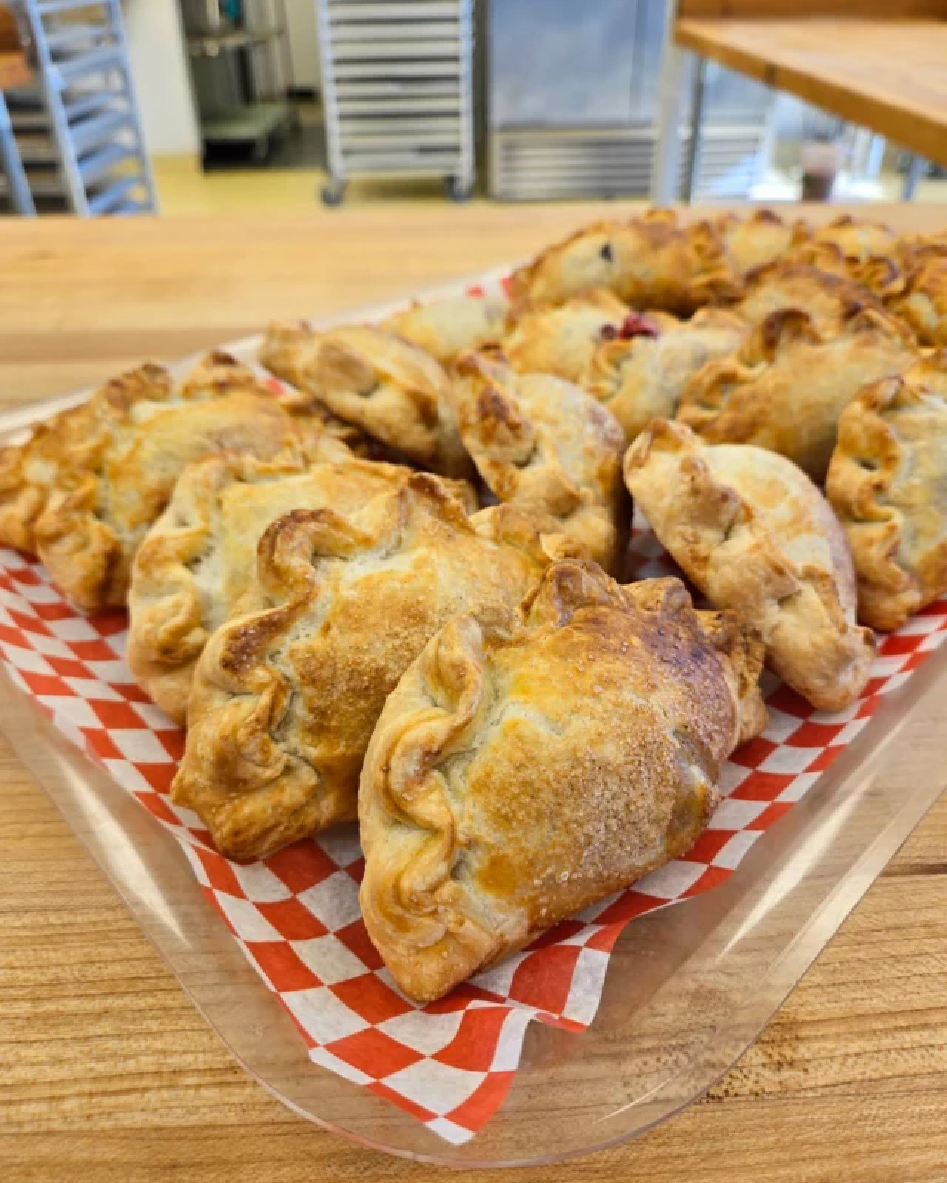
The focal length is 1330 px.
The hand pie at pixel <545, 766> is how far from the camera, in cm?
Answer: 32.5 cm
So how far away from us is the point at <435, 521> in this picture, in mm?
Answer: 390 mm
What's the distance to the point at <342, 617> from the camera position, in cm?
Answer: 36.3 cm
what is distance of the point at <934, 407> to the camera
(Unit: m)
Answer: 0.440 m
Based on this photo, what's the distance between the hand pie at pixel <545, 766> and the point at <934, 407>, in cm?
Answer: 20.6 cm
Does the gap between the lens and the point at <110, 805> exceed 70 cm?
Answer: No
